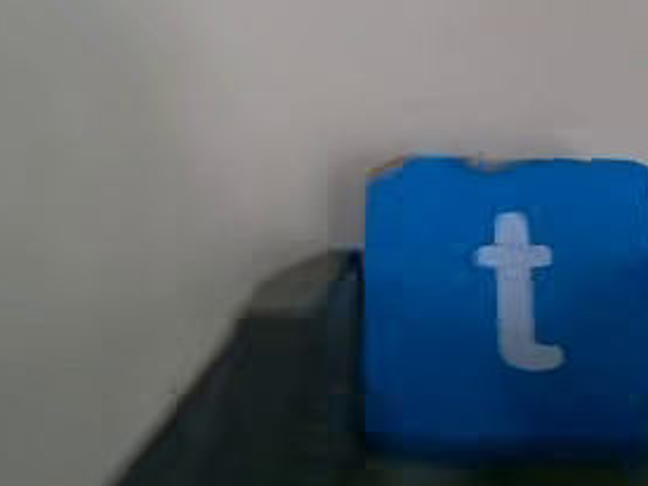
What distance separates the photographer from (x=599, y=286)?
0.091m

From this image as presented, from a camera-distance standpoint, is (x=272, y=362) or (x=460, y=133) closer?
(x=272, y=362)

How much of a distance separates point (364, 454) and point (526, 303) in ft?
0.077

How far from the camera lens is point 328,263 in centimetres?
9.4

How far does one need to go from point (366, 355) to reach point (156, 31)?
56 millimetres

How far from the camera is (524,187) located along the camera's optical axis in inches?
3.80

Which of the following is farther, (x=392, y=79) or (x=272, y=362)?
(x=392, y=79)

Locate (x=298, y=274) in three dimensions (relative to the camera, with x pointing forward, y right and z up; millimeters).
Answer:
(92, -2, -3)

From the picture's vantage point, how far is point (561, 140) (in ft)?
0.370

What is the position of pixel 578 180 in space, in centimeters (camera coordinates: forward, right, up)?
(9.6, 2.7, 0.7)

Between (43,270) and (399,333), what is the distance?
44 mm

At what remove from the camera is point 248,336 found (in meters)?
0.077

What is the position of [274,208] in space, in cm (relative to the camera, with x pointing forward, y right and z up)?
(11.2, -0.5, 0.4)

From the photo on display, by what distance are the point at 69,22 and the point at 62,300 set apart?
39 millimetres

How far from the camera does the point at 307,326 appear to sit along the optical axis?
77 millimetres

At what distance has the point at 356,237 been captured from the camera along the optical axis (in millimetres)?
110

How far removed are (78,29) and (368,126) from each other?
0.134ft

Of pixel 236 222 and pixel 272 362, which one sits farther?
pixel 236 222

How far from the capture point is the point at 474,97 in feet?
0.381

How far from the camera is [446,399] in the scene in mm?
89
